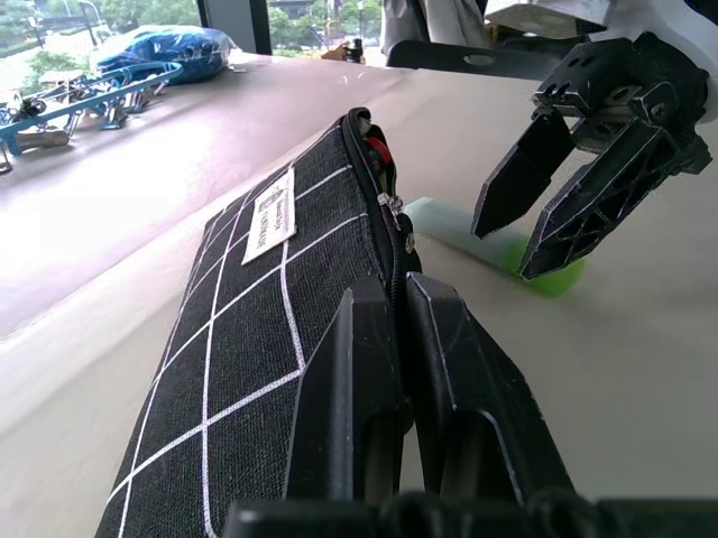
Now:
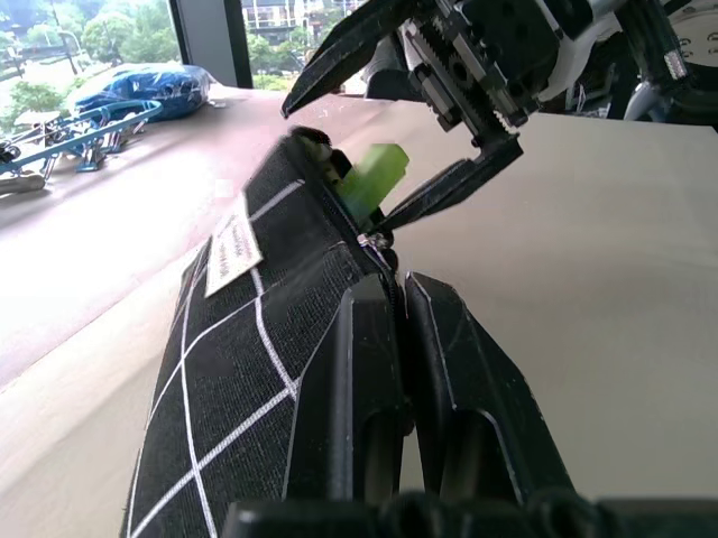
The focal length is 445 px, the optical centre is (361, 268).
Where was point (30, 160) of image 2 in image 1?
[55, 116]
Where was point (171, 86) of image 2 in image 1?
[191, 48]
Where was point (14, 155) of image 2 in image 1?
[39, 109]
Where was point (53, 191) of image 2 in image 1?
[77, 146]
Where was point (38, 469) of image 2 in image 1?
[66, 390]
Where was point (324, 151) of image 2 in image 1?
moved
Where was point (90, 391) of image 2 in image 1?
[113, 326]
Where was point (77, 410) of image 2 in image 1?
[102, 342]
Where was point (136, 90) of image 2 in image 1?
[157, 51]
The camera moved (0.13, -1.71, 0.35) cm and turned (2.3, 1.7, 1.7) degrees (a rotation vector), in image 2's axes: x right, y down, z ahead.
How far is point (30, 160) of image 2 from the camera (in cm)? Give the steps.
Match in image 1: (55, 116)
Lens distortion: too large to triangulate
Depth ≈ 38.6 cm
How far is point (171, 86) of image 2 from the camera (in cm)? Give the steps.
Match in image 1: (191, 48)
Lens distortion: small
With the camera's turn undone = (191, 48) rotated by (-2.3, -1.7, -1.7) degrees = (173, 73)
Shift in y = 73 − 86 = -13 px
Pixels from centre = 73 − 268 = -195 px
Depth = (focal length × move down − pixels from centre × move ahead) / shift = (445 × (-1.71) − (-195) × 0.35) / (-13) = (-760.95 − (-68.25)) / (-13) = -692.7 / (-13) = 53.3 cm
